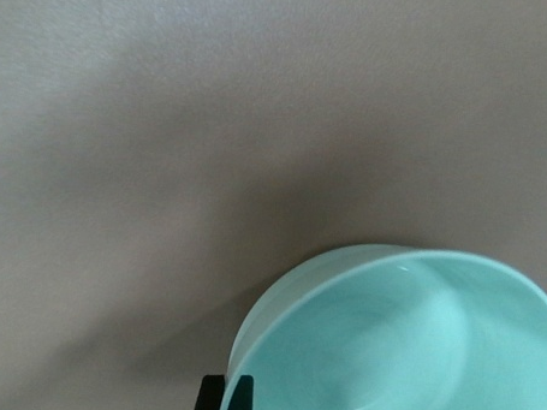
Input: Give me the range from the camera to the point at (540, 21). [centimetres]
Output: 15.9 cm
Input: In this picture, how far from the camera is the point at (403, 212), in centimetres?
Output: 17.2 cm
Input: Which is nearer to the camera, would you say: the point at (52, 231) or the point at (459, 386)?
Output: the point at (52, 231)
Input: Is the gap between the camera and the point at (463, 36) smaller than 8 cm?
Output: no
Input: Let me check the distance from the point at (17, 58) to the point at (403, 212). [centimetres]
Output: 13.7 cm
Input: Of the point at (17, 58) and the point at (402, 154), which has the smaller depth?
Output: the point at (17, 58)
Input: The point at (52, 231) to the point at (402, 154), how far, in centimetres?
Output: 12.3 cm
Input: Between the point at (459, 386) and the point at (463, 36), what's the distance, in centimetres?
Output: 13.5 cm
